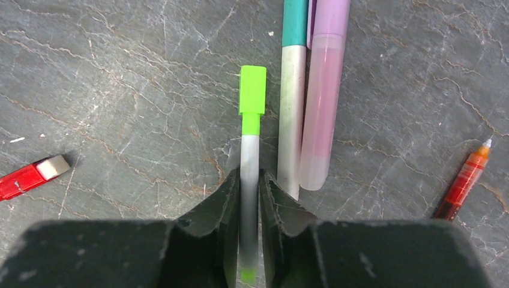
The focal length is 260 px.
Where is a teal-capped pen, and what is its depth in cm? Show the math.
Pixel: (290, 55)
Edges: (280, 99), (303, 99)
Size in pixels = 303 - 280 = 23 px
Real size ≈ 1.2 cm
Depth = focal length × real size / size in pixels = 260 × 1.2 / 23 = 13.6 cm
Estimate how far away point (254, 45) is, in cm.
13.8
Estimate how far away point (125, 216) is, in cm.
15.4
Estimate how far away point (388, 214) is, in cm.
17.0
